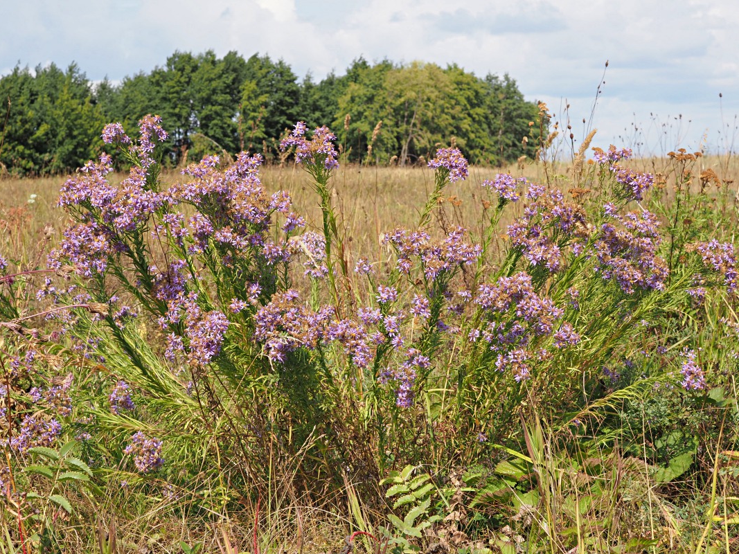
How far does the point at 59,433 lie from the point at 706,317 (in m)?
4.58

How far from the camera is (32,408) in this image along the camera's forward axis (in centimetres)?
304

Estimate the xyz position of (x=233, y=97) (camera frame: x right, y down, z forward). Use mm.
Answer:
(-7828, -10328, 33989)

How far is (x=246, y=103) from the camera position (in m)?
32.0

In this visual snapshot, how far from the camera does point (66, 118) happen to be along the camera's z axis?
26841 mm

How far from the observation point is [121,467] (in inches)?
120

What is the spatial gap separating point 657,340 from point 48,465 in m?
3.88

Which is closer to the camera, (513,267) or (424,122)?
(513,267)

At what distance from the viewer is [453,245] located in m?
2.50

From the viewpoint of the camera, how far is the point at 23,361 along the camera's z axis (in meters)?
3.29

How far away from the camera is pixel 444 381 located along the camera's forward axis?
10.2 feet

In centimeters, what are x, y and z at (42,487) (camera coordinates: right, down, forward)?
(-163, 105, 295)

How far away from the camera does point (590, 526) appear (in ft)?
7.84

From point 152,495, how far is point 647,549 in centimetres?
232

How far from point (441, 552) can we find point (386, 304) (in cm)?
106

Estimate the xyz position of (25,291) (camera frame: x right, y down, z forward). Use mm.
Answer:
(-2751, 119, 4721)

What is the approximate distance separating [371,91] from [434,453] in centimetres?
3921

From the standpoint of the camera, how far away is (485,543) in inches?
107

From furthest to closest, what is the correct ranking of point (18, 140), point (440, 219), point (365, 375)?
point (18, 140) → point (440, 219) → point (365, 375)

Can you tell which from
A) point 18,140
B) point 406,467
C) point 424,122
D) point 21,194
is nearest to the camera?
point 406,467

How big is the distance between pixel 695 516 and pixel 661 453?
1.80 ft

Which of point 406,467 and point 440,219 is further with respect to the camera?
point 440,219
